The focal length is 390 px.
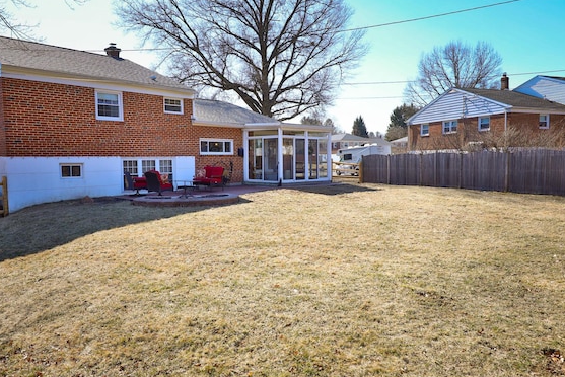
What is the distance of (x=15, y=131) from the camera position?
40.1 ft

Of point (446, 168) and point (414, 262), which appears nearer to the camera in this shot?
point (414, 262)

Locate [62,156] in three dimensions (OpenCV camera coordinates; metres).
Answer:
(-7.53, -1.09, 13.25)

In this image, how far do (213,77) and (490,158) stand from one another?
74.8ft

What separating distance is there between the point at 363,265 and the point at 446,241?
234 centimetres

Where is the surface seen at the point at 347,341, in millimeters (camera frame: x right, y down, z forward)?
(613, 1447, 3749)

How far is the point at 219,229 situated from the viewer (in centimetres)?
838

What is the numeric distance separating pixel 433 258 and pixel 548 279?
1508 mm

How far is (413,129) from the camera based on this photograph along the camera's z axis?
36.7 m

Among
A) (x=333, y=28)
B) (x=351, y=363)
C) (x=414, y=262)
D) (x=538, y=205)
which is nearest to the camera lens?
(x=351, y=363)

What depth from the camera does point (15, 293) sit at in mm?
5143

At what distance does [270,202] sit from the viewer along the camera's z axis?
40.6 ft

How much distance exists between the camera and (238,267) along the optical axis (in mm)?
5970

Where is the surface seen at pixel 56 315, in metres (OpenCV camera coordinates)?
(-2.58, 1.45, 4.41)

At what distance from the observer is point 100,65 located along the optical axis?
15.8 metres

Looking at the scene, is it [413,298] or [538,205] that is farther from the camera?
[538,205]

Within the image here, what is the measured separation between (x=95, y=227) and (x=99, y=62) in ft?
33.9

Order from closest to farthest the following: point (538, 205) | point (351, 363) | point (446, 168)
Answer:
point (351, 363), point (538, 205), point (446, 168)

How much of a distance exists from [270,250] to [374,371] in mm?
3742

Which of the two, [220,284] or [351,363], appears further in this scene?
[220,284]

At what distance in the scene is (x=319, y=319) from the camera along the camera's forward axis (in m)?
4.19

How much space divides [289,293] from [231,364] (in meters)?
1.62

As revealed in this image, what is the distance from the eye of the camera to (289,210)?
1102 centimetres
